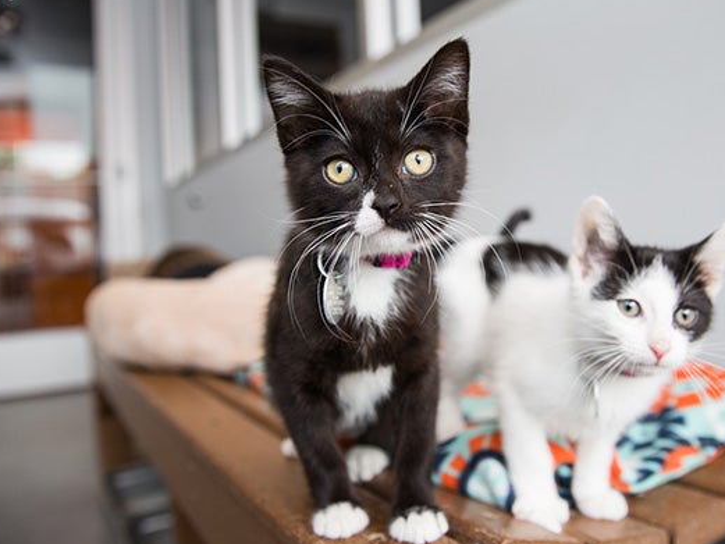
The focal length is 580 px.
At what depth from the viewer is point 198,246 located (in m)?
2.81

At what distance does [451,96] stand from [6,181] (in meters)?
3.81

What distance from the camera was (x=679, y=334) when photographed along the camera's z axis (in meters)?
0.42

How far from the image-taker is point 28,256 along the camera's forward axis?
143 inches

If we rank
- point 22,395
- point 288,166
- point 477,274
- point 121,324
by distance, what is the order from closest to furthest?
point 288,166 < point 477,274 < point 121,324 < point 22,395

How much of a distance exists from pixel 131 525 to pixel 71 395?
2.06 meters

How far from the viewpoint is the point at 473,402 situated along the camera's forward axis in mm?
858

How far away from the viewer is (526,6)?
2.90 ft

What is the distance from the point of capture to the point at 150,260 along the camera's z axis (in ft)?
10.4

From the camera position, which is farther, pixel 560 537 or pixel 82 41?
pixel 82 41

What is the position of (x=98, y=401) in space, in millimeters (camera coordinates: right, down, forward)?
(-955, 470, 2223)

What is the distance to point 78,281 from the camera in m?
3.75

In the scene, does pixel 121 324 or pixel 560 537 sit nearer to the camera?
pixel 560 537

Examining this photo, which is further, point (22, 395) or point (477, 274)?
point (22, 395)

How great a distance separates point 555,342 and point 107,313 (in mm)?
1405

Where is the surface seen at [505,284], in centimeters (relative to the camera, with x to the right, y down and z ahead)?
(18, 2, 71)

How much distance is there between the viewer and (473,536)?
1.69ft

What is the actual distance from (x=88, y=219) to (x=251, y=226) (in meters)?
2.16

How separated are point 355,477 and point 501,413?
0.19 metres

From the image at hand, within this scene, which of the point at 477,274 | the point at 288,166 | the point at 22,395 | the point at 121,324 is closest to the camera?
the point at 288,166

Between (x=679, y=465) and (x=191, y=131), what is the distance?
3437 millimetres

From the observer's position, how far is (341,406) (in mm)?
585

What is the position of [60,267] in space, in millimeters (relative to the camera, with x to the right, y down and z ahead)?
(-1821, -28, 3716)
